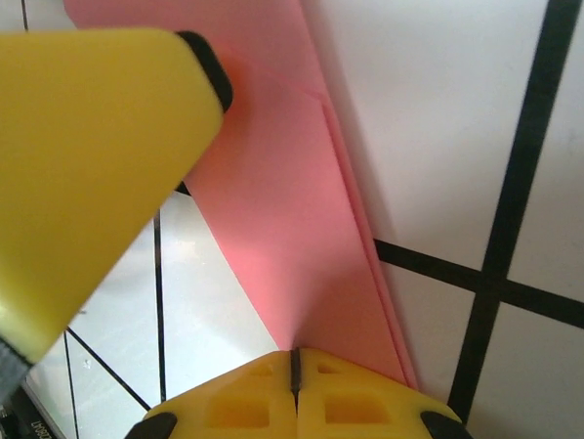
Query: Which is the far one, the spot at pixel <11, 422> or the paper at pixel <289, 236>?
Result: spot at pixel <11, 422>
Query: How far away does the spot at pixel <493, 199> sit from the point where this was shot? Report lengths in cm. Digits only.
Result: 6.1
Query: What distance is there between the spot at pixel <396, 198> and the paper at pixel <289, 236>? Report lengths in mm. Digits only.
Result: 25
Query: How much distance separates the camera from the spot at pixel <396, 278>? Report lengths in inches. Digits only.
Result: 2.9
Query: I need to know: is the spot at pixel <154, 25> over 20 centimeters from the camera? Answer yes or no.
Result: No.
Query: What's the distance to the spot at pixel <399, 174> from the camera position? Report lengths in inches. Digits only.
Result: 2.8
